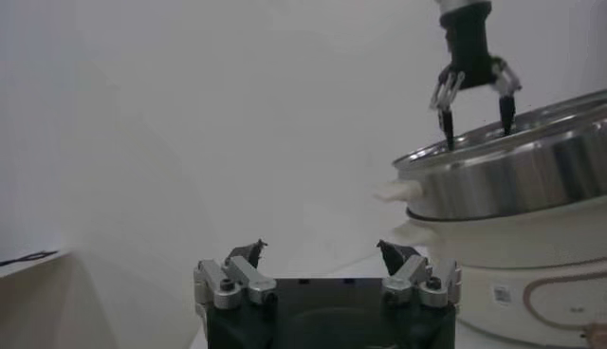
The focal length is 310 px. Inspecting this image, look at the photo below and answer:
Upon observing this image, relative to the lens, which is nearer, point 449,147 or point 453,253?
point 453,253

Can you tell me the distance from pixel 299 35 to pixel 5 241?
0.744m

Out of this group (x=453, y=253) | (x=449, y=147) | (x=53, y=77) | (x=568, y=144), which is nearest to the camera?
(x=568, y=144)

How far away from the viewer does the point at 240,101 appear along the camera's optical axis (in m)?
0.674

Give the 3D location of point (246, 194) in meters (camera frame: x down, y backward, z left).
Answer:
(0.042, -0.691, 0.130)

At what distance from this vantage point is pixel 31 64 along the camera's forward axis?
61.0 cm

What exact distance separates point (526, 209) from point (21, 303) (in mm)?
888

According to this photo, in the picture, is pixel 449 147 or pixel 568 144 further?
pixel 449 147

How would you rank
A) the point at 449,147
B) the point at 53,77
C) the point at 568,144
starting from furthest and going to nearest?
the point at 53,77, the point at 449,147, the point at 568,144

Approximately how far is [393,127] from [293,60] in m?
0.276

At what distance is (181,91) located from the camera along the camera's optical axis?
25.73 inches

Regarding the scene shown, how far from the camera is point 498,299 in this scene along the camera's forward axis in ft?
0.982

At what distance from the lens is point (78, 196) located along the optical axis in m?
0.640

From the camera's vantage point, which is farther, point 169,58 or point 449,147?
point 169,58

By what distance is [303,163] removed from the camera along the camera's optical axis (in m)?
0.706

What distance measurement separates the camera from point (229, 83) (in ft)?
2.190

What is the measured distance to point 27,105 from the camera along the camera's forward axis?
0.615m

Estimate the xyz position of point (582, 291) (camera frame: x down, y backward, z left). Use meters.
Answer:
(0.096, -0.257, -0.231)

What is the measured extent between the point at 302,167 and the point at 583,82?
75.3 centimetres

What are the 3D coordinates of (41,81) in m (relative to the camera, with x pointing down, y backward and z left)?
(-0.188, -0.615, 0.525)

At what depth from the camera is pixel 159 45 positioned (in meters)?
0.639

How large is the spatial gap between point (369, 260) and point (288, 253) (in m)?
0.189

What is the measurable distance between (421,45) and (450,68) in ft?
1.106
